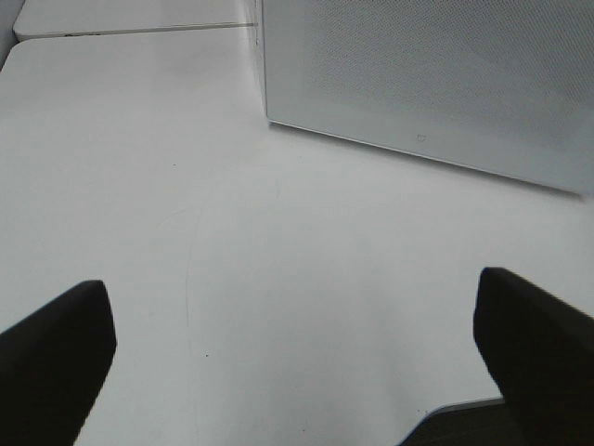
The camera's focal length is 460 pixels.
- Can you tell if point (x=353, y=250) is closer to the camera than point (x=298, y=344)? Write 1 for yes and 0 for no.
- 0
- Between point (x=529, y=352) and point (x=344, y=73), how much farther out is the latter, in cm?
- About 32.9 cm.
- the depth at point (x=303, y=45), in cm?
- About 41.2 cm.
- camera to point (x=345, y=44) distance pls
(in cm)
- About 40.0 cm.
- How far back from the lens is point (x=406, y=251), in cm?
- About 43.2 cm.
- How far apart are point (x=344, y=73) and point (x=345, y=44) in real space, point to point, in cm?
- About 3.3 cm.
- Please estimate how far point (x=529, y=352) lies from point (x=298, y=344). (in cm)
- About 29.1 cm.
